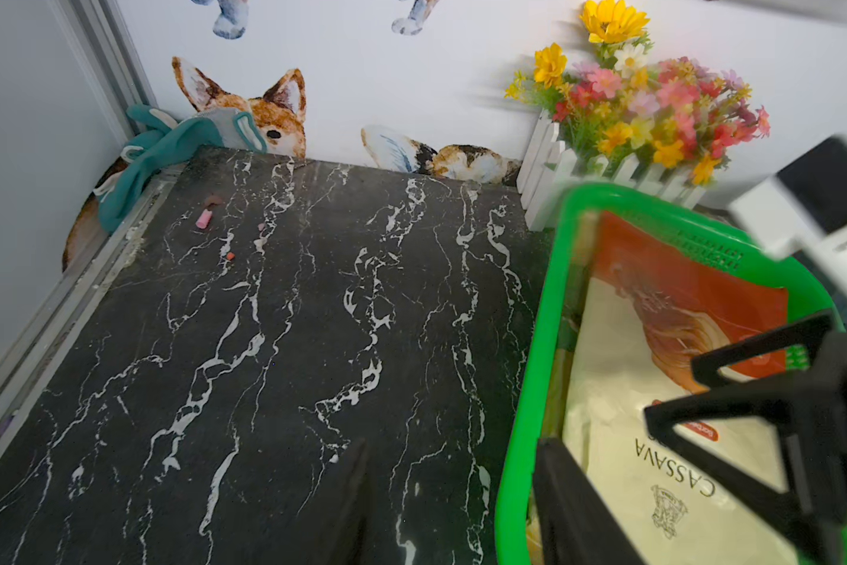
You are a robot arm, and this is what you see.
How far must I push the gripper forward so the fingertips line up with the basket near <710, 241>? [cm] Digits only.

30.8

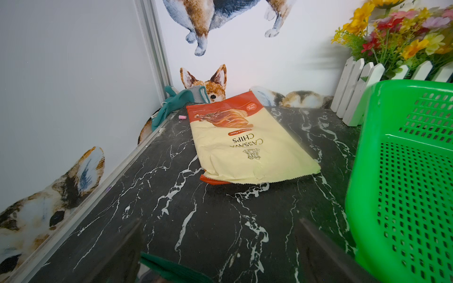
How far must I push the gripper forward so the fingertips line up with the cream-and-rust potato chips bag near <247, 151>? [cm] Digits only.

18.2

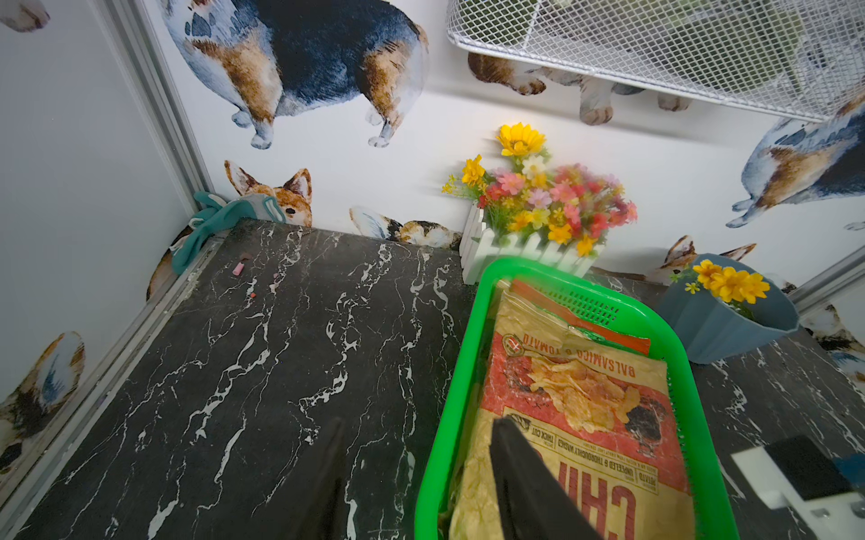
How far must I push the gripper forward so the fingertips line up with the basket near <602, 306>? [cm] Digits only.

30.0

